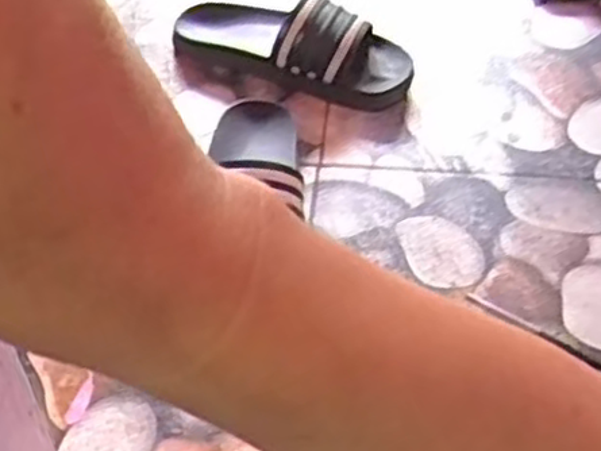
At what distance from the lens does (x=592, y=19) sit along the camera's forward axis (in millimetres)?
1004

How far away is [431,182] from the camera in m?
0.83

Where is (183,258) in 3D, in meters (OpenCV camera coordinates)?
(-0.024, 0.007, 0.180)

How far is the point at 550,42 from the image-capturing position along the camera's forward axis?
3.215 feet

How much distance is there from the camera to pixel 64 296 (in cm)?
16.6

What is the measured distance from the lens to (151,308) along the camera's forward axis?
0.17 metres

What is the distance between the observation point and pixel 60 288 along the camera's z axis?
0.16 m

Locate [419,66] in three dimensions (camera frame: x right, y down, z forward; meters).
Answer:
(0.121, -0.161, 0.952)

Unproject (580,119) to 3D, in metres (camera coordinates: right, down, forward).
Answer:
(0.268, -0.100, 0.895)

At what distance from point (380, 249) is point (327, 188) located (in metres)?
0.09

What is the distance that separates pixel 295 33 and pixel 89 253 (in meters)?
0.78

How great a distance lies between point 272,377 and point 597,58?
0.84m

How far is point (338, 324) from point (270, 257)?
23mm

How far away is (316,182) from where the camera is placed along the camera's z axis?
2.775 ft

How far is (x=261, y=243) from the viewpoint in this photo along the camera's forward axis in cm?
19.8

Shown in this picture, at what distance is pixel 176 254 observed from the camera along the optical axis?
7.03 inches
